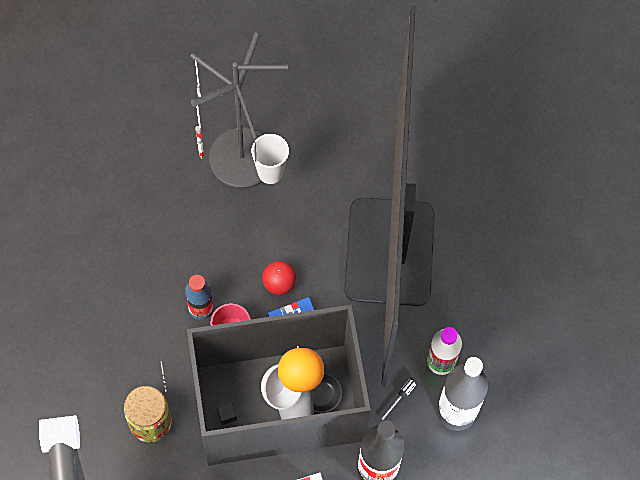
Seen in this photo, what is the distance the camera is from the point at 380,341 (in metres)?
3.017

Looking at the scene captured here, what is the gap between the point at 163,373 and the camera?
9.783 ft

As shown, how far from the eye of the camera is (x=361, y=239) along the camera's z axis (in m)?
3.084

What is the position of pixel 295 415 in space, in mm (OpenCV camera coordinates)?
(-45, 323, 2858)

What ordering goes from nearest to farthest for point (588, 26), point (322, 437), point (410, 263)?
point (322, 437) → point (410, 263) → point (588, 26)

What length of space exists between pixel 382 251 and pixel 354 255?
5.6 centimetres

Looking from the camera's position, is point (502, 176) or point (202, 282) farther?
point (502, 176)

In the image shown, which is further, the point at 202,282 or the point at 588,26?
the point at 588,26

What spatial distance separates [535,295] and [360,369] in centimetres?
47.3

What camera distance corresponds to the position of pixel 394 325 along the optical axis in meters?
2.569

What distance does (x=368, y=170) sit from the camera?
3.150m

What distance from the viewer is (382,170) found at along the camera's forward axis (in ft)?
10.337

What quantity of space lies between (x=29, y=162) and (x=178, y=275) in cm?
39.3

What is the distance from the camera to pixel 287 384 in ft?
9.133

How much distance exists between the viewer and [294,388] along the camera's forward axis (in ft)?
9.136

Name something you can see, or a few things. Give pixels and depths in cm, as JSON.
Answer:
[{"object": "monitor", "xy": [377, 230], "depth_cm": 309.1}]

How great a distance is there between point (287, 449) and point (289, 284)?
0.323 m

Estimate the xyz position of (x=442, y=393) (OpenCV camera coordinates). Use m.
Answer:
(0.226, 0.283, 2.860)
